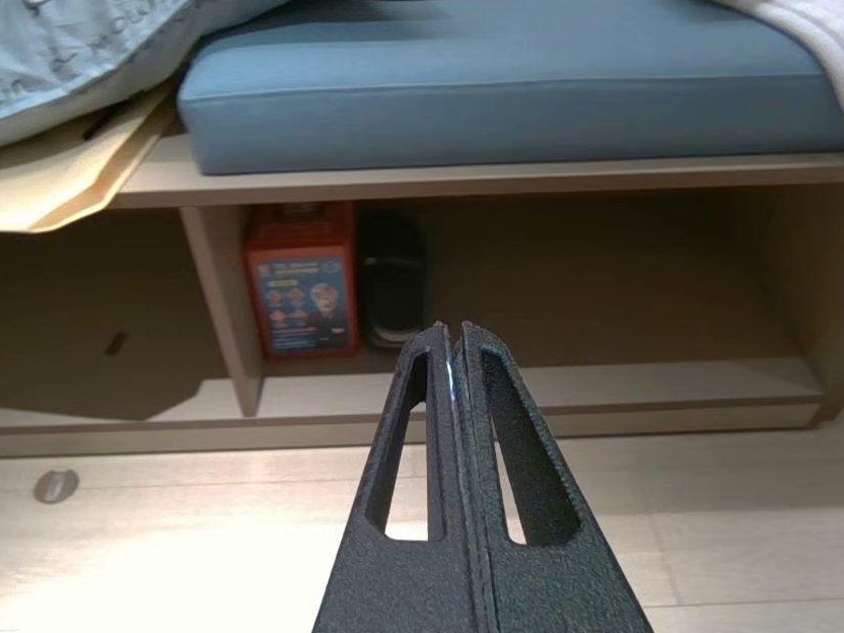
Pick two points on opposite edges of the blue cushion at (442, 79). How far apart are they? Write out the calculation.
Actual size ≈ 58.1 cm
Edge pixels: (180, 89), (820, 66)
Apparent size = √((820 - 180)² + (89 - 66)²) = 640 px
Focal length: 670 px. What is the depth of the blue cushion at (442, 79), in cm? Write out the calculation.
Distance from the camera = focal length × actual size / apparent size = 670 × 58.1 / 640 = 60.8 cm
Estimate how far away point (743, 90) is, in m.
0.607
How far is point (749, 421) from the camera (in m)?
0.918
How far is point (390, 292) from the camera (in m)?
0.949
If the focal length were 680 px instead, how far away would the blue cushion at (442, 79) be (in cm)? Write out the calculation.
Distance from the camera = focal length × actual size / apparent size = 680 × 58.1 / 640 = 61.7 cm
